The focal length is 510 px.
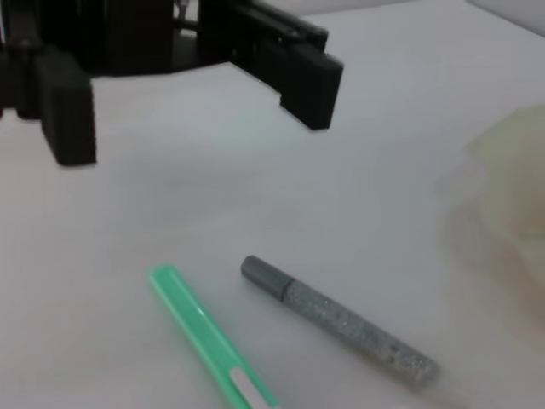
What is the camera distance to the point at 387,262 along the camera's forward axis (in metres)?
0.296

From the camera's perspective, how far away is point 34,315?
274mm

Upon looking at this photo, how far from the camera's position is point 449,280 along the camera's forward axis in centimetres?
28.3

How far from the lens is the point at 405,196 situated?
0.349 metres

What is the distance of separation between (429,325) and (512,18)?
53.0cm

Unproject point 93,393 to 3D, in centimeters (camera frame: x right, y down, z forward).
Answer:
(-8.3, 8.4, 23.4)

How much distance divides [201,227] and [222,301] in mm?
68

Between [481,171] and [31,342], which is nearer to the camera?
[31,342]

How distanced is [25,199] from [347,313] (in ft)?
0.803

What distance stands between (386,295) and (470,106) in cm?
25.1

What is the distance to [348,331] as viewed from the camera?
24.4 cm

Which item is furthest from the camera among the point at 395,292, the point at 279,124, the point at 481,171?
the point at 279,124

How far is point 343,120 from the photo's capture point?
1.458ft

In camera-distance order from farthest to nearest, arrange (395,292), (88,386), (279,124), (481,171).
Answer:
(279,124), (481,171), (395,292), (88,386)

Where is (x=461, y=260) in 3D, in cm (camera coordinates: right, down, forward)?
(10.4, 3.1, 29.6)

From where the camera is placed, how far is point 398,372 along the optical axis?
23.1 cm

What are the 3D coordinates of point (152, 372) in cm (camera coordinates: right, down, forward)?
(-5.9, 7.8, 24.1)

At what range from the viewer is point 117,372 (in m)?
0.243

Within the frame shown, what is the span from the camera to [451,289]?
10.95 inches

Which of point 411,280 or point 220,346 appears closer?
point 220,346

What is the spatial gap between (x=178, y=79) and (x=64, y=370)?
35.4 centimetres

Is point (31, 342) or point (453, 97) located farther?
point (453, 97)
